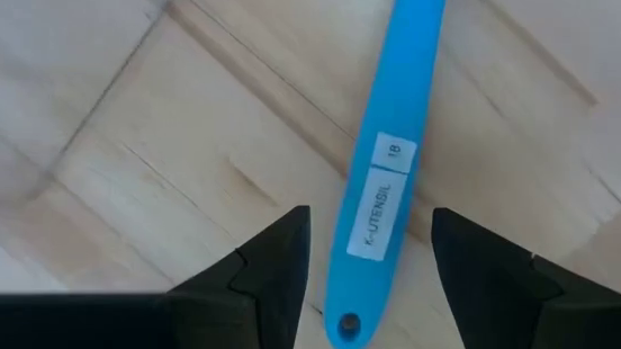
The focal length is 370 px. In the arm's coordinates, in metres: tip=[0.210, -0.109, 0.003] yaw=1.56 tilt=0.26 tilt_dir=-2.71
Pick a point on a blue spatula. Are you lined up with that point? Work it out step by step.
Blue spatula: at (393, 124)
Spot straight below the gripper: (374, 214)
Offset right in the picture ≈ 0.006 m
Offset up in the picture ≈ 0.028 m
Picture right, in the arm's axes = (cos(yaw), sin(yaw)) = (cos(1.56), sin(1.56)) = (0.011, 1.000)
Picture up, in the arm's axes = (-sin(yaw), cos(yaw)) = (-1.000, 0.011)
Move = offset right × picture right + offset up × picture up = 0.006 × (0.011, 1.000) + 0.028 × (-1.000, 0.011) = (-0.028, 0.006) m
Goal = tip + move = (0.210, -0.109) + (-0.028, 0.006) = (0.182, -0.103) m
Distance to move = √((-0.028)² + 0.006²) = 0.029 m
Lined up (within 0.02 m)? 0.029 ≥ 0.02, so no
